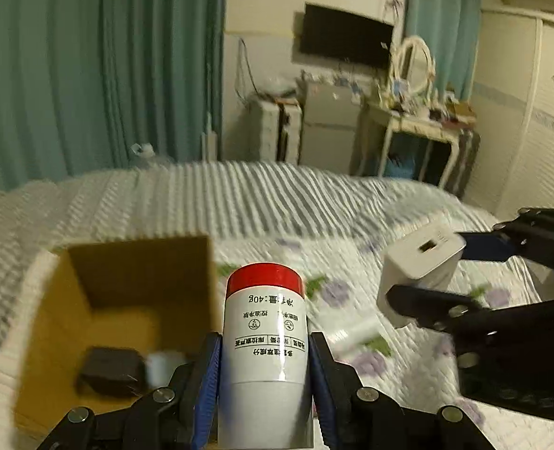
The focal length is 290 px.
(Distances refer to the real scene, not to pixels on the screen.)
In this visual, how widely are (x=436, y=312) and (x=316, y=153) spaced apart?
2.054 metres

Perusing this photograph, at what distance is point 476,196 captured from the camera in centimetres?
224.1

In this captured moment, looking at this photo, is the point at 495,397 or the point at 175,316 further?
the point at 175,316

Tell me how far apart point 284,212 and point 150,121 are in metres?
2.085

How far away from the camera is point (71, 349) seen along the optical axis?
0.838 feet

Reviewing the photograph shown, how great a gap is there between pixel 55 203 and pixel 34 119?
0.990m

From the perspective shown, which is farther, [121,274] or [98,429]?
[121,274]

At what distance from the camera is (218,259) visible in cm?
42.9

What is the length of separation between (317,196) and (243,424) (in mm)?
538

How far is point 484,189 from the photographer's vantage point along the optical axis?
214.6 cm

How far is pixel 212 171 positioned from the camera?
2.070 feet

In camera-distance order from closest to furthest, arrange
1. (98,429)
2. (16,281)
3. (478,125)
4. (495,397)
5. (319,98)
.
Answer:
(98,429) → (495,397) → (16,281) → (319,98) → (478,125)

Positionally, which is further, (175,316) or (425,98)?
(425,98)

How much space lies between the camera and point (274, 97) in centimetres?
187.2

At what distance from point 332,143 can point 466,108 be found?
1.338 meters

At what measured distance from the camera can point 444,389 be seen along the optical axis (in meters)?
0.250

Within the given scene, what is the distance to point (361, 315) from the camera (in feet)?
1.309

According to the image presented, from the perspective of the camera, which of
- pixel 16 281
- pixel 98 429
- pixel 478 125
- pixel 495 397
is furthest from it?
pixel 478 125

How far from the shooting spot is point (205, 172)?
0.625m

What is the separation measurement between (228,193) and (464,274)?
0.453 meters

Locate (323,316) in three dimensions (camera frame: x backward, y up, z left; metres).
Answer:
(-0.394, -0.128, -0.068)

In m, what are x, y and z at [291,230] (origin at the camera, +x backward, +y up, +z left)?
(-0.490, -0.009, -0.025)

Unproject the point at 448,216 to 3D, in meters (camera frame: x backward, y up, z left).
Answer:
(-0.487, 0.027, -0.326)
